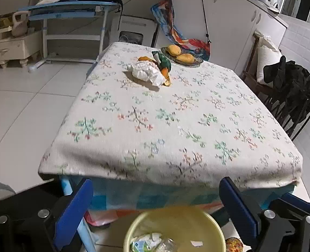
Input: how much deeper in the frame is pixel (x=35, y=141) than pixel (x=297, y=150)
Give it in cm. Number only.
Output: 35.2
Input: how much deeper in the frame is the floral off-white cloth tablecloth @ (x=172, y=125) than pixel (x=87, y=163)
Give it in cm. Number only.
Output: 6.3
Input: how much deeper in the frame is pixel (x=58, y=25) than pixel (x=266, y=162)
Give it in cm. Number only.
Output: 92.3
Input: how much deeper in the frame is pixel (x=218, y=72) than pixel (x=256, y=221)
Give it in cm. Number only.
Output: 48.3
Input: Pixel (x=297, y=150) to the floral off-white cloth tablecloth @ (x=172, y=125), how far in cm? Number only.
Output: 32.3
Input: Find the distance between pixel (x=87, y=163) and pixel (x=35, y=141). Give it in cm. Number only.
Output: 66.1
